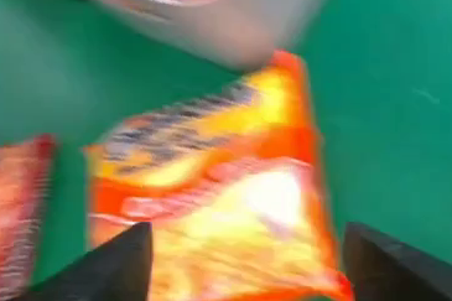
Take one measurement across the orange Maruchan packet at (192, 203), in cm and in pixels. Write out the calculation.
Actual size: about 11.5 cm
Edge pixels: (88, 226), (320, 176)
Size in pixels = sqrt((320 - 88)^2 + (226 - 176)^2) = 237 px
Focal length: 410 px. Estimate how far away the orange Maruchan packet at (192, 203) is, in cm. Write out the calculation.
Distance from the camera = focal length * actual size / size in pixels = 410 * 11.5 / 237 = 19.9 cm
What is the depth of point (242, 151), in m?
0.181
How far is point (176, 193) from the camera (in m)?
0.184
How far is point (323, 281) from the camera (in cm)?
15.6
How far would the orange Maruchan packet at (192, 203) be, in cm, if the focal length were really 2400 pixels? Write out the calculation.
Distance from the camera = focal length * actual size / size in pixels = 2400 * 11.5 / 237 = 116.5 cm
